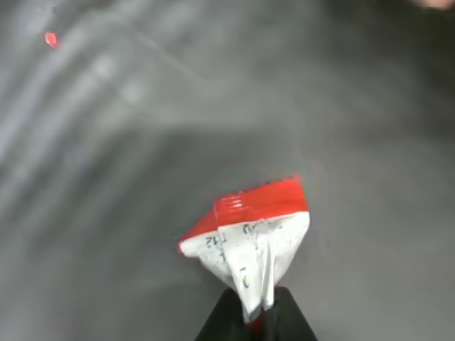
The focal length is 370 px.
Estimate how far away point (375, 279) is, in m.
0.112
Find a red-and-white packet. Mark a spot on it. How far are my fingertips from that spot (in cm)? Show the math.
Where the fingertips would meet: at (254, 308), depth ~ 9.5 cm
Red-and-white packet: at (246, 238), depth ~ 9.0 cm
Ahead = object depth - fingertip depth = 9.0 - 9.5 = -0.5 cm
Right of the fingertips ~ -0.2 cm
Down from the fingertips ~ -1.9 cm
Straight-line distance = sqrt(ahead**2 + right**2 + down**2) = sqrt((-0.5)**2 + (-0.2)**2 + (-1.9)**2) = 2.0 cm
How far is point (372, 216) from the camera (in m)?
0.111
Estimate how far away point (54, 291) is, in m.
0.110
